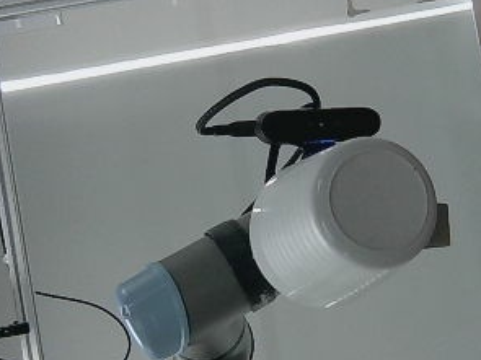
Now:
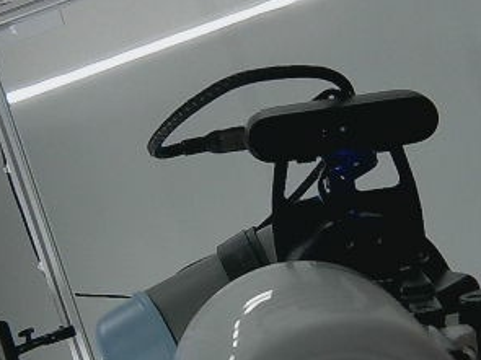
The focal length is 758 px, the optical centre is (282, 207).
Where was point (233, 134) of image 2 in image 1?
moved
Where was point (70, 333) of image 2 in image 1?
[24, 329]
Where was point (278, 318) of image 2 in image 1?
moved
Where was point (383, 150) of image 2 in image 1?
moved
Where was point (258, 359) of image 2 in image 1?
moved
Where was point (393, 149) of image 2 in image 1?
moved
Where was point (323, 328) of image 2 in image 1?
moved
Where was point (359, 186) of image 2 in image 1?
moved
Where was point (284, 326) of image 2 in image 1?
moved
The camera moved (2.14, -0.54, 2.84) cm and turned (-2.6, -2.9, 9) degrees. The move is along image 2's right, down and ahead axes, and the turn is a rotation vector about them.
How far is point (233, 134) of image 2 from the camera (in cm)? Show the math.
Same point in image 1: it moved, so can't triangulate
Estimated depth ≈ 36.1 cm
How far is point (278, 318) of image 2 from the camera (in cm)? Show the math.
Same point in image 1: it moved, so can't triangulate
Estimated depth ≈ 19.7 cm
